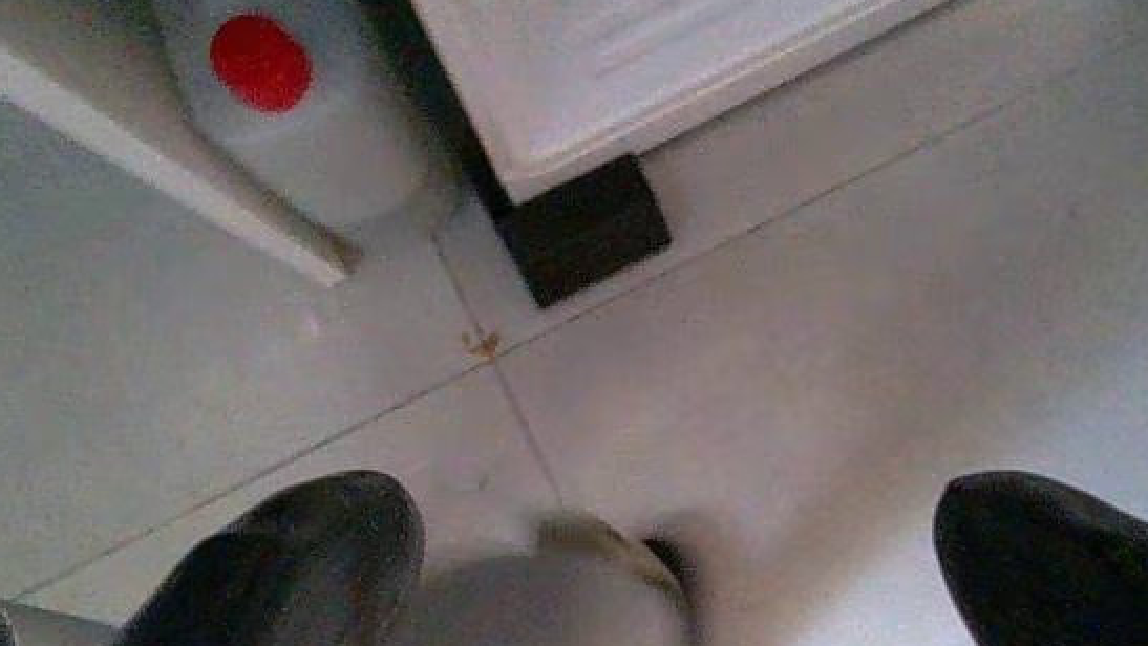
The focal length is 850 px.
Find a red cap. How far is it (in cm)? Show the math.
Position in the image: (275, 78)
Edge pixels: (234, 93), (286, 33)
Size in pixels = √((286 − 234)² + (93 − 33)²) = 79 px
Physical size ≈ 3.7 cm
Depth = focal length × physical size / size in pixels = 850 × 3.7 / 79 = 39.8 cm
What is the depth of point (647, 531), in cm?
61.3
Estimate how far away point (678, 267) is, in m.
0.611
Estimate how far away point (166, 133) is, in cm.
40.7
